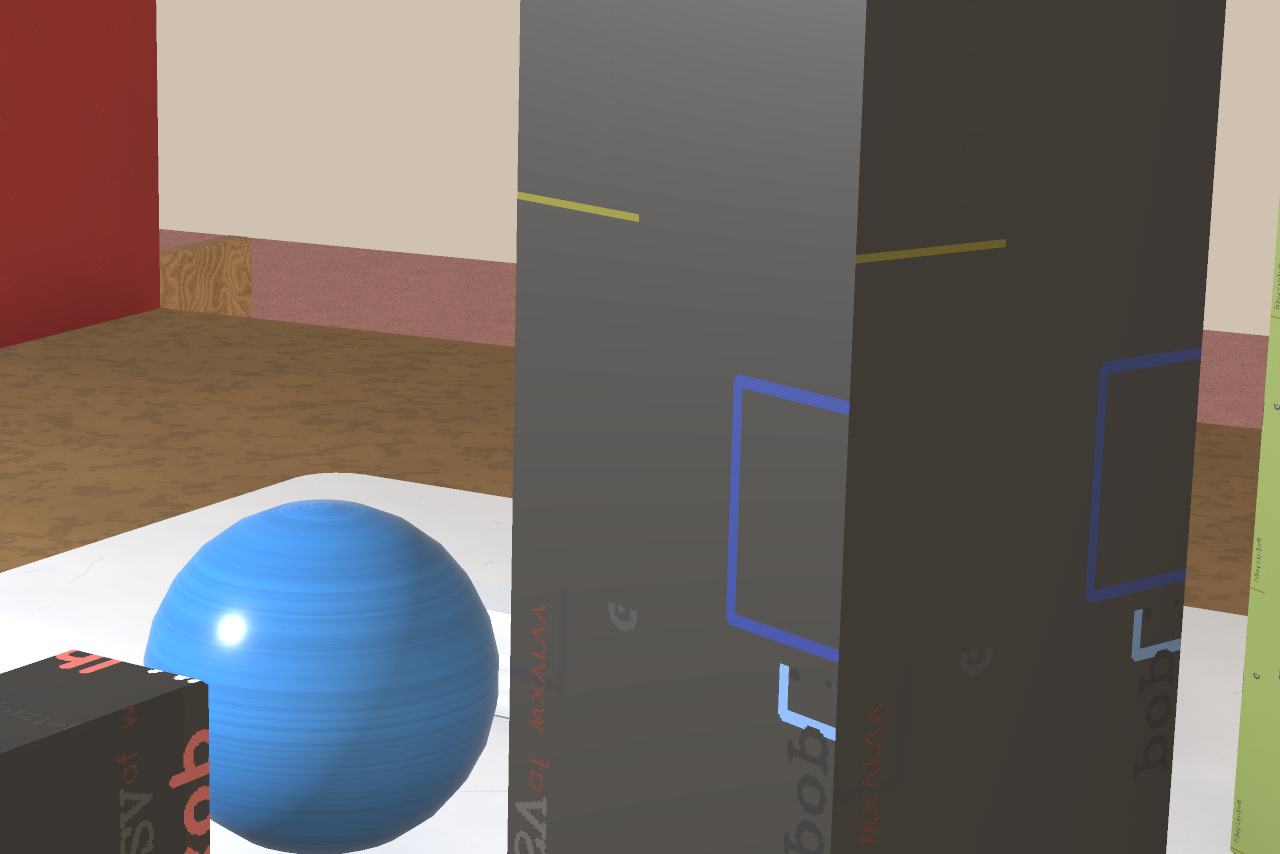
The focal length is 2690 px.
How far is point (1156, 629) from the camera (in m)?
0.376
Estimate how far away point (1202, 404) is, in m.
4.325
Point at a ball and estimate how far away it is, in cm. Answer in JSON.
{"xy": [331, 673], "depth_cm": 50.2}
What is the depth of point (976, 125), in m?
0.334
